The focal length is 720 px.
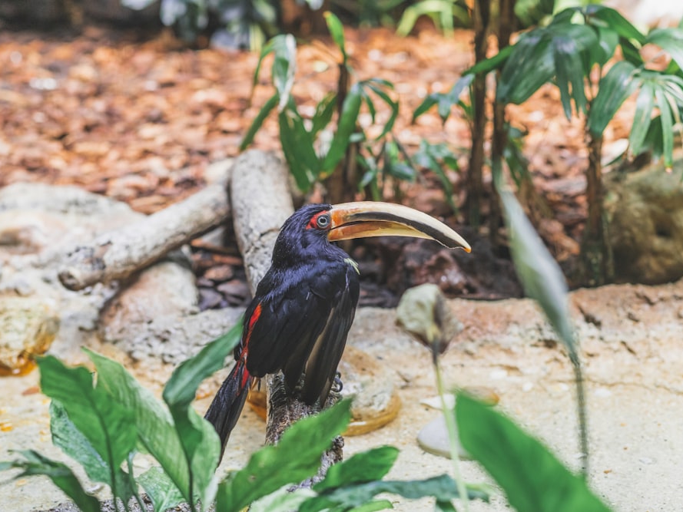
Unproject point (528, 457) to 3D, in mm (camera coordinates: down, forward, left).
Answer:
(318, 1134, -294)

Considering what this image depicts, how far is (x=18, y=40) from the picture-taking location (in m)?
6.41

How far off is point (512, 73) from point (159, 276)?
6.01ft

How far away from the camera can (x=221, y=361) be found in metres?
1.45

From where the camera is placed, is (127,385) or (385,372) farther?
(385,372)

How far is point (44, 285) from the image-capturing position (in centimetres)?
355

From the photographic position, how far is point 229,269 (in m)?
3.72

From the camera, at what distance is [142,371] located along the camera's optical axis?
3.07 metres

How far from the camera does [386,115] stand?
519cm

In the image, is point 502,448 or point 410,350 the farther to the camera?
point 410,350

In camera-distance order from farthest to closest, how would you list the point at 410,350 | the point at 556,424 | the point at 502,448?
1. the point at 410,350
2. the point at 556,424
3. the point at 502,448

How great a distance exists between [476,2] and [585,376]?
1.75m

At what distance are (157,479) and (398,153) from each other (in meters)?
2.69

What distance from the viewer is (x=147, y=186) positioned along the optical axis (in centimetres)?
432

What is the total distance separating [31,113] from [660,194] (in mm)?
4249

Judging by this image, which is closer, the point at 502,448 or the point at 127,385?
the point at 502,448

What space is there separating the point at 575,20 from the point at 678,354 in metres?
2.63

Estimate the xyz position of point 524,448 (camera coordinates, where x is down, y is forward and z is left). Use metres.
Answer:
(0.30, 1.13, -0.29)

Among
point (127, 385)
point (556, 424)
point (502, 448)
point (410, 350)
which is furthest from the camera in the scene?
point (410, 350)

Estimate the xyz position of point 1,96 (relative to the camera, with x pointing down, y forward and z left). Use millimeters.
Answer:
(-1209, 5385, 2575)

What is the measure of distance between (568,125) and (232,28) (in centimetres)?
301

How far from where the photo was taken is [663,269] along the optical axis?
3296 millimetres

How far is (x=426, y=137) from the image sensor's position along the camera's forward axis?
479 cm
